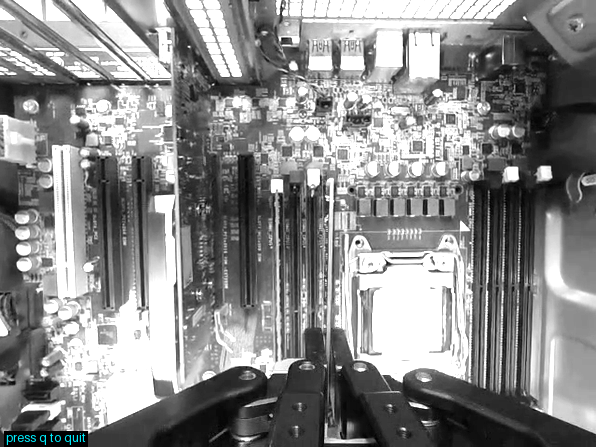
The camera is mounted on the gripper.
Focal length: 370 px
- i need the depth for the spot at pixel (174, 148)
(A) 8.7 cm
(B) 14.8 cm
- (B)
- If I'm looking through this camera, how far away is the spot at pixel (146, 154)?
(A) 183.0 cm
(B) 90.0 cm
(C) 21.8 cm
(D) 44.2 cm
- (C)
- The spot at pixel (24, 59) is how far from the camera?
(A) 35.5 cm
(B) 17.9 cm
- (B)
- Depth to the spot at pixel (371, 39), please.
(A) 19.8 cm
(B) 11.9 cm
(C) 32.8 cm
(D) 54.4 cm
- (A)
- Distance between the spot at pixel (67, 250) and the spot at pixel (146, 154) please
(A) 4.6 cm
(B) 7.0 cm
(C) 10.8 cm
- (B)
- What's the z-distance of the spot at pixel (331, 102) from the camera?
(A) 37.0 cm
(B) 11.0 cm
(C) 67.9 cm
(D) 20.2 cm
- (D)
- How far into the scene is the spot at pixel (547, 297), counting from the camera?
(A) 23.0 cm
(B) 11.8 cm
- (A)
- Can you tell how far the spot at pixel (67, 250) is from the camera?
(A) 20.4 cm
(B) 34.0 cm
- (A)
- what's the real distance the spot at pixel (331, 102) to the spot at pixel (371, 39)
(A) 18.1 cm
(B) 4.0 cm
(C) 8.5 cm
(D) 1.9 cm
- (B)
